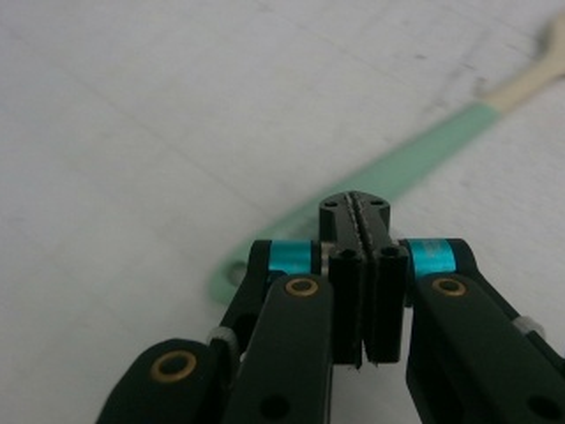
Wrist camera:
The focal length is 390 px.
camera-to-spot at pixel [29, 299] distance - 10.8 cm.
z offset the spot at pixel [403, 22] from the spot at pixel [477, 142] - 2.5 cm.
depth reading for the brush at [440, 151] - 12.5 cm.
est. distance the spot at pixel [403, 22] to the spot at pixel [133, 46] - 10.6 cm.
measured depth of the spot at pixel [394, 59] - 14.3 cm.
the spot at pixel [295, 188] → the brush at [440, 151] length - 5.1 cm.
the spot at pixel [350, 98] to the spot at pixel [29, 299] dist - 11.6 cm.
